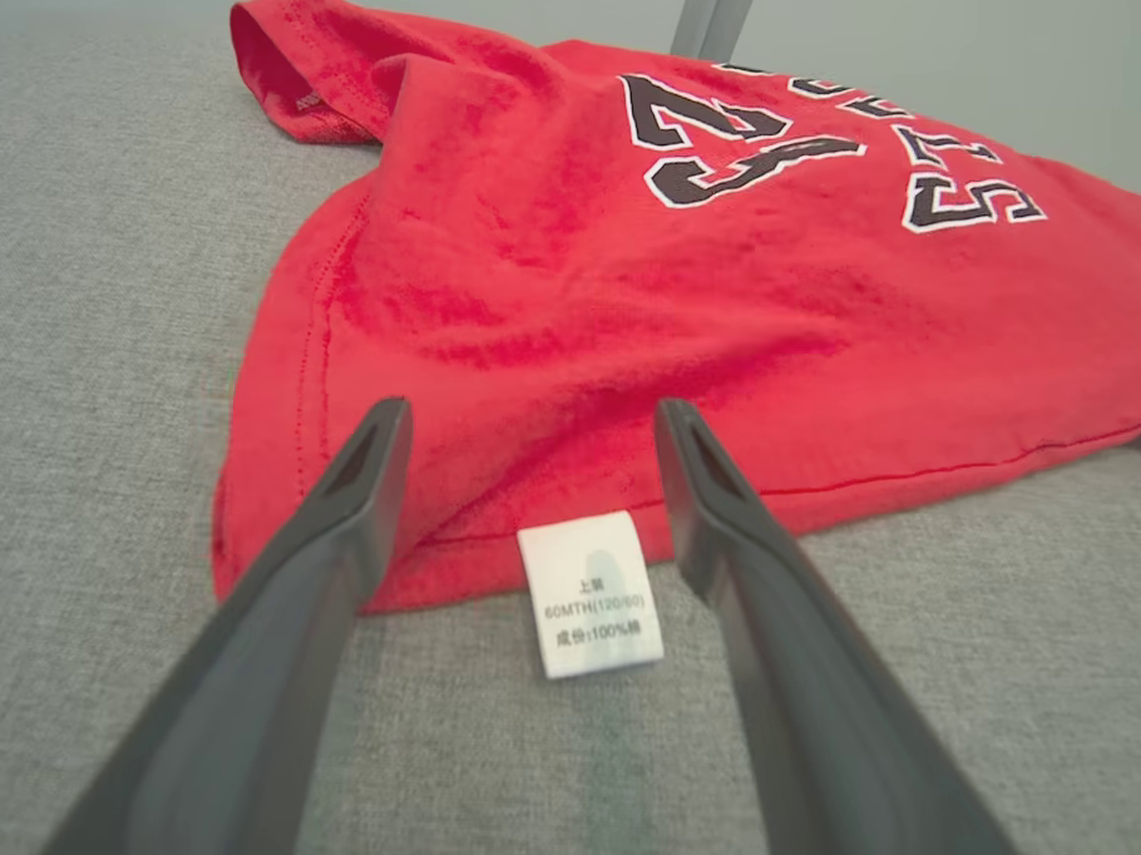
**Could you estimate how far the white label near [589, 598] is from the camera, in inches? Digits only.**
5.0

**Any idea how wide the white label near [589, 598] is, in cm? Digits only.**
2.5

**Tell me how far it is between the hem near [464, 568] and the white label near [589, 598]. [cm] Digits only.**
2.7

